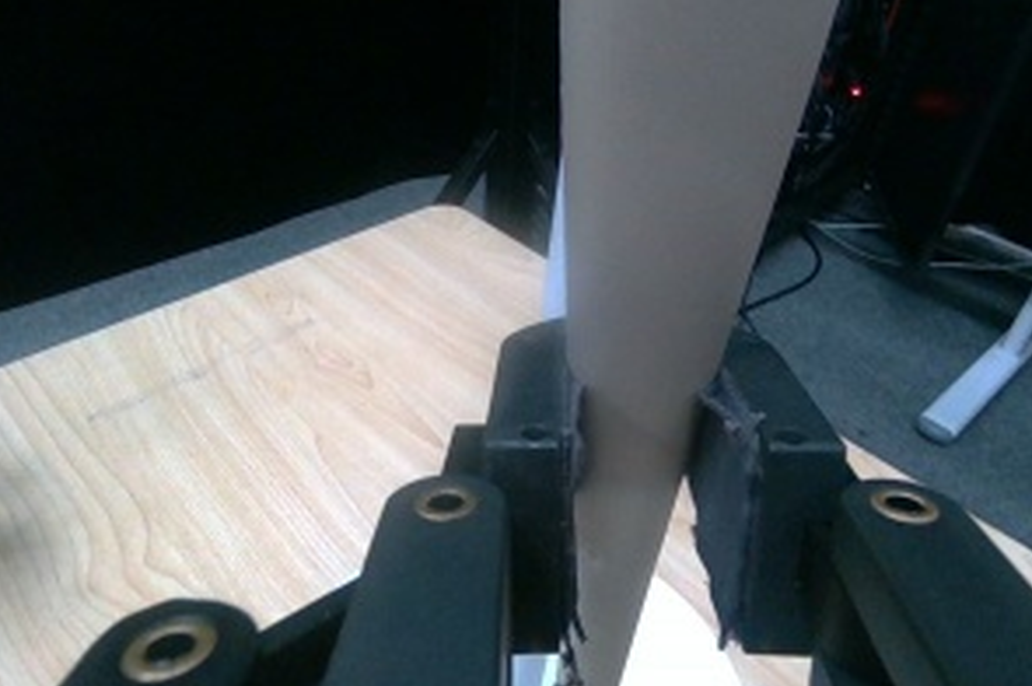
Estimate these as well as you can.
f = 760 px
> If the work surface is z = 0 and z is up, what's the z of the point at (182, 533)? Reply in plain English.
It's 0 millimetres up.
